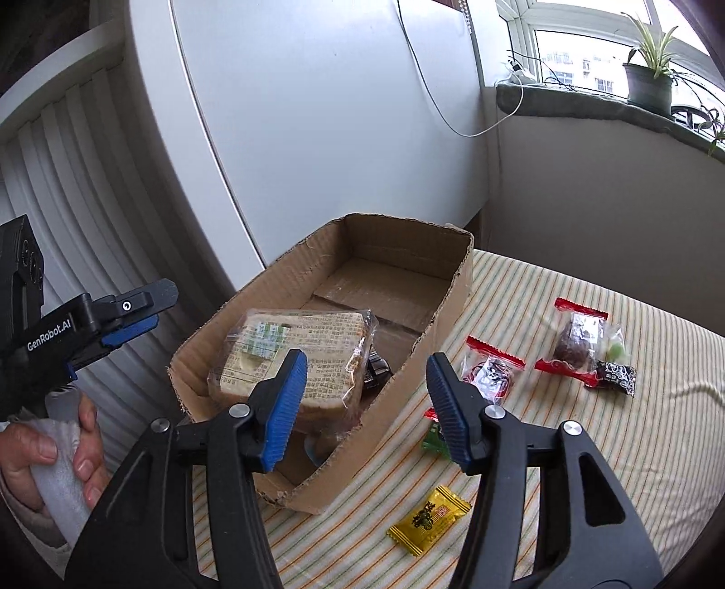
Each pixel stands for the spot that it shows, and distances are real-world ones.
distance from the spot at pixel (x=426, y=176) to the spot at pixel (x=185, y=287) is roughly 402 millimetres
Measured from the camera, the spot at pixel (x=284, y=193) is 257 millimetres away.
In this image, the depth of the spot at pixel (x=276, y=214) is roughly 259 millimetres.
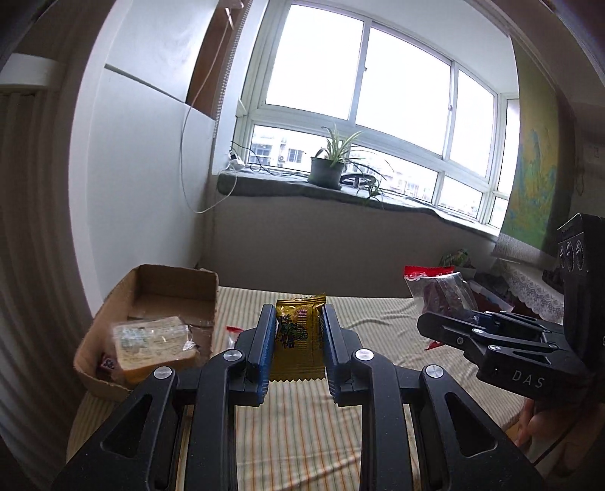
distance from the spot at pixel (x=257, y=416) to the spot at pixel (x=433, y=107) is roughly 2112 millimetres
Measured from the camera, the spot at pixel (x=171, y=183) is 458 millimetres away.
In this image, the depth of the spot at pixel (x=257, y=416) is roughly 220 millimetres.
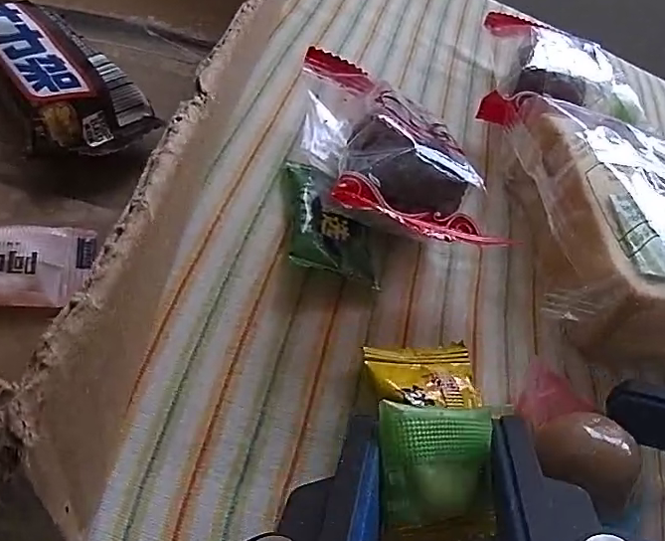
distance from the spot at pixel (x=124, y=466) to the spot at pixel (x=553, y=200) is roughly 135 millimetres
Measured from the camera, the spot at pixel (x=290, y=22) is 238 millimetres away.
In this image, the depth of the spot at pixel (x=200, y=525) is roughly 111 millimetres.
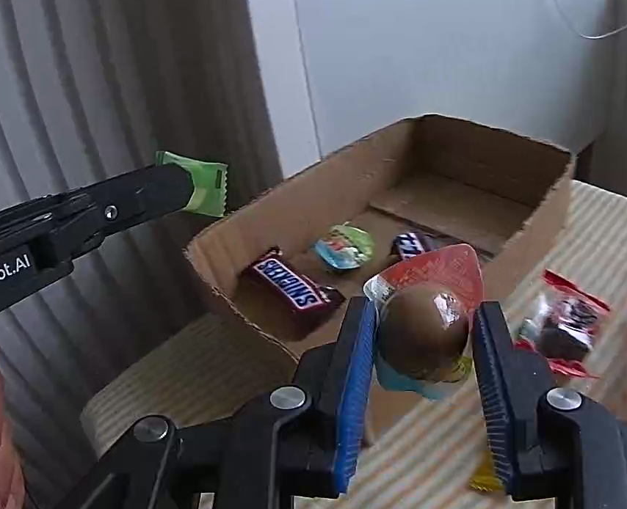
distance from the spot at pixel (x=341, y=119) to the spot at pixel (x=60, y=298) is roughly 326 millimetres
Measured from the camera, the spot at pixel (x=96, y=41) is 328 millimetres away.
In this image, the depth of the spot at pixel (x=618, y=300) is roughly 253 millimetres.
